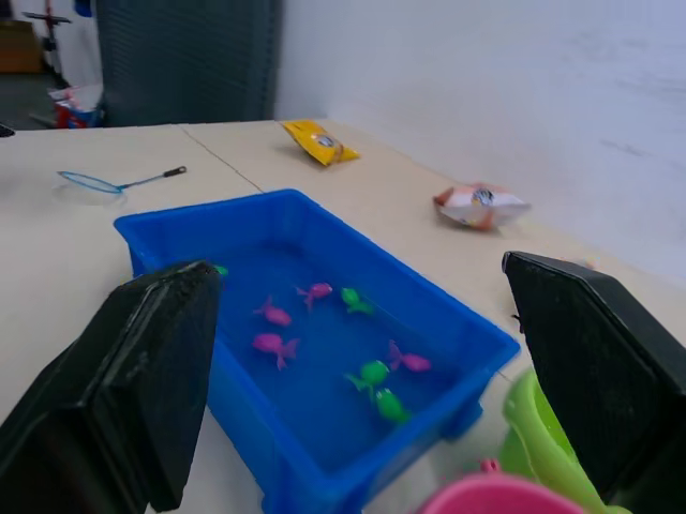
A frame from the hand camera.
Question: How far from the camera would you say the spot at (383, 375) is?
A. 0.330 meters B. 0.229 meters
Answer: A

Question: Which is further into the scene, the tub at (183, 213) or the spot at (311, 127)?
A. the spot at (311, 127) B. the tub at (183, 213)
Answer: A

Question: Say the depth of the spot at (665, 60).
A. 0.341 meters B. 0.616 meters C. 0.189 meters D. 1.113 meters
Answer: B

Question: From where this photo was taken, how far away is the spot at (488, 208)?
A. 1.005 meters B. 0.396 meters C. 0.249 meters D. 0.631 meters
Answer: D

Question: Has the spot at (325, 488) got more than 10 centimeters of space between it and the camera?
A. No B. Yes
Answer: B

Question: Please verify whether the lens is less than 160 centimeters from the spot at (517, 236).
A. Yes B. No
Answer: A

